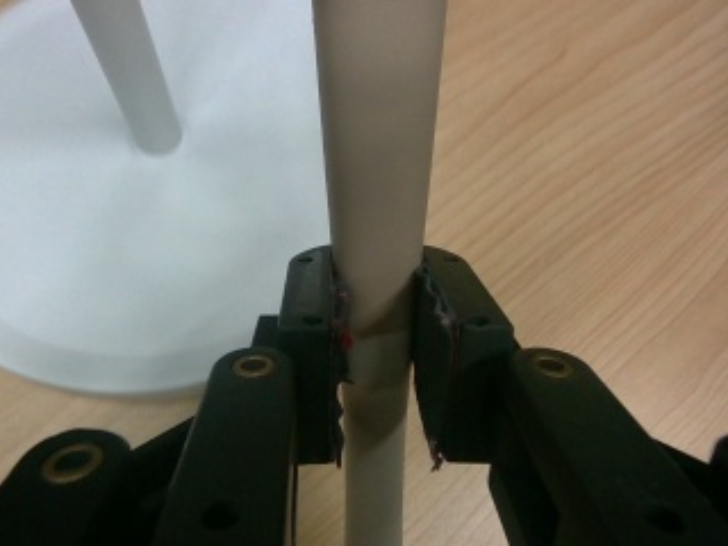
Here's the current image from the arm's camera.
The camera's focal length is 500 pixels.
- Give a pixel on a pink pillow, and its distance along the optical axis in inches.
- No pink pillow in this image.
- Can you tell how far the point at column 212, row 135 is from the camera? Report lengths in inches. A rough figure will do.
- 8 in.
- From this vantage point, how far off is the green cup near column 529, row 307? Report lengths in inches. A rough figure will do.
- Can't see any green cup.
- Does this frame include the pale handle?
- Yep.
